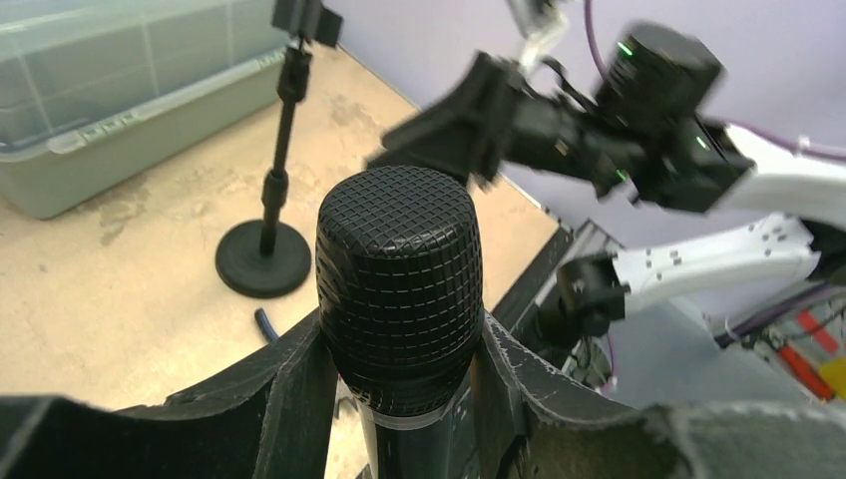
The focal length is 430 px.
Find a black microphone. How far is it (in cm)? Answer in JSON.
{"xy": [397, 256], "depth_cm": 8.7}
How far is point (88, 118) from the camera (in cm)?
41.3
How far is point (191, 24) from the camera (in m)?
0.461
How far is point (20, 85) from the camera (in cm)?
35.1
